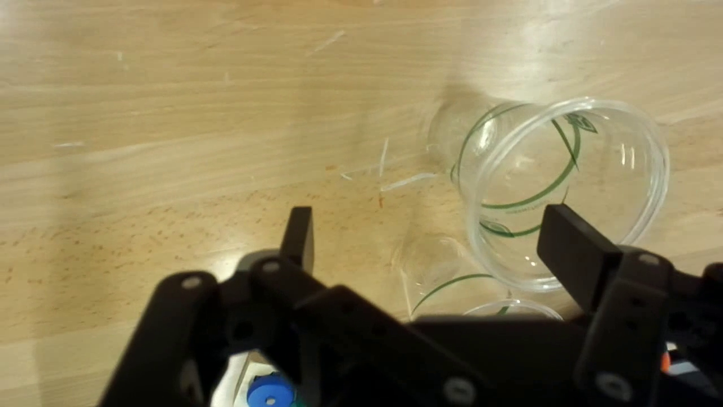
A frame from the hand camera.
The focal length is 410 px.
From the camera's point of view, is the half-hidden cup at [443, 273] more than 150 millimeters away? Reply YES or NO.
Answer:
YES
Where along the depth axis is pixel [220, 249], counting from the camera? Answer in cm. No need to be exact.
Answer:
Around 29 centimeters
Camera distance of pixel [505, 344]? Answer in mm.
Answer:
Around 87 millimeters
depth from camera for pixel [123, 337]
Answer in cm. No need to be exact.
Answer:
Around 31 centimeters
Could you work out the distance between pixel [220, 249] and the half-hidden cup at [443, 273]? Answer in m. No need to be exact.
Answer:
Around 0.17 meters
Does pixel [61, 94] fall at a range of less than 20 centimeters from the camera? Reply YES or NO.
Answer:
NO
